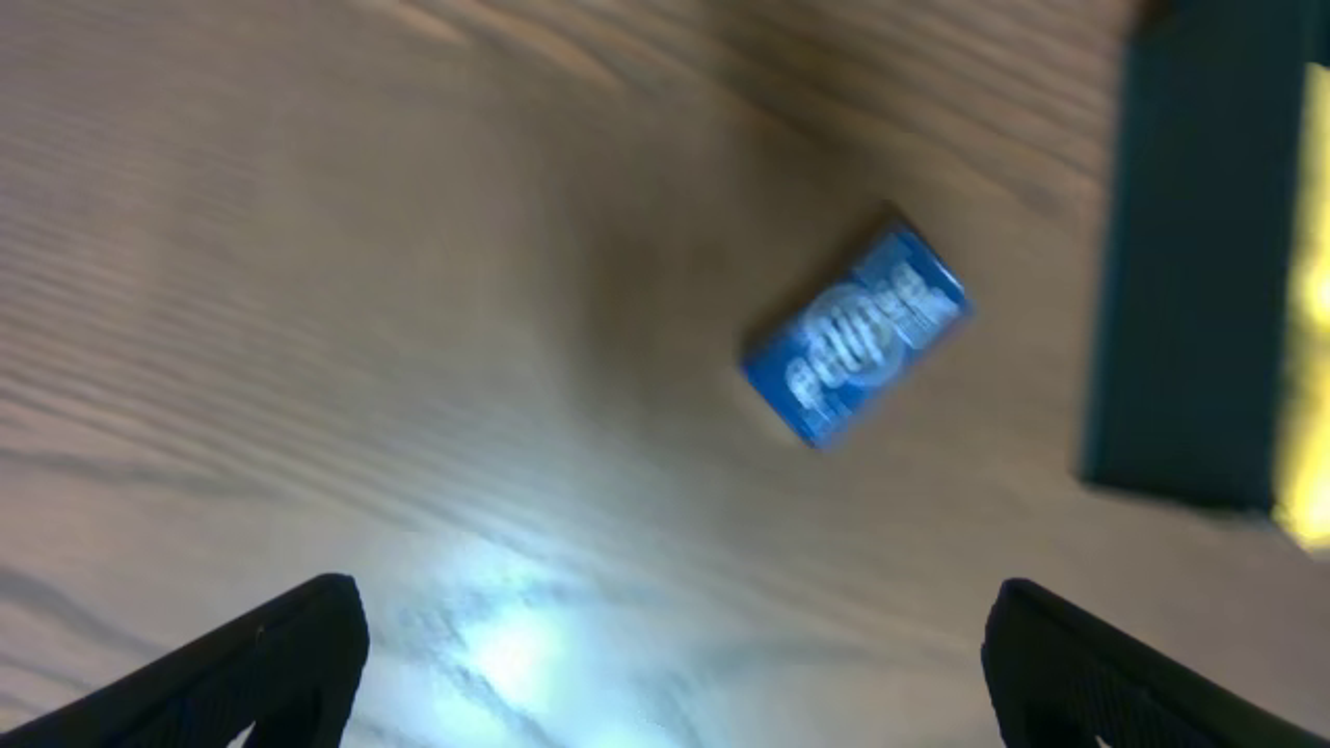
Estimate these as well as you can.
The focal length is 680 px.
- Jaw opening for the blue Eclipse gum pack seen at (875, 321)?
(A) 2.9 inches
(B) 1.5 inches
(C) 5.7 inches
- B
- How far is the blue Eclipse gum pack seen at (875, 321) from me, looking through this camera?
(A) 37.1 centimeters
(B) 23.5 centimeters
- B
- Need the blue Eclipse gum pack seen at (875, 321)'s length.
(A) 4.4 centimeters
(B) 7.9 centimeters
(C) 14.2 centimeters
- B
